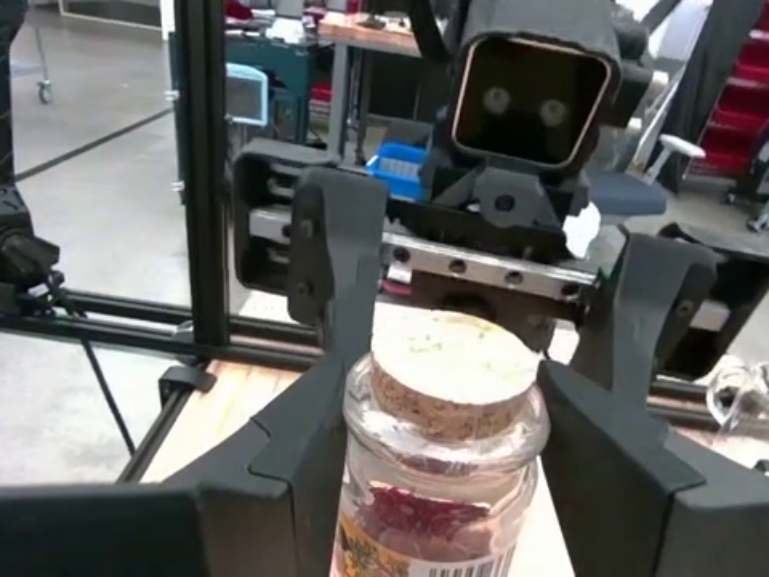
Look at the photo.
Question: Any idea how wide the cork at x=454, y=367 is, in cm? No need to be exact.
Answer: Roughly 3 centimetres.

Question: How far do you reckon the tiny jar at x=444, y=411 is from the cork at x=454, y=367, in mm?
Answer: Roughly 8 millimetres.

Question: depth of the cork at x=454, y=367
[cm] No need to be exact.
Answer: Roughly 9 centimetres.

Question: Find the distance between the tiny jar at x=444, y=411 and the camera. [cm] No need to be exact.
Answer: Roughly 8 centimetres.

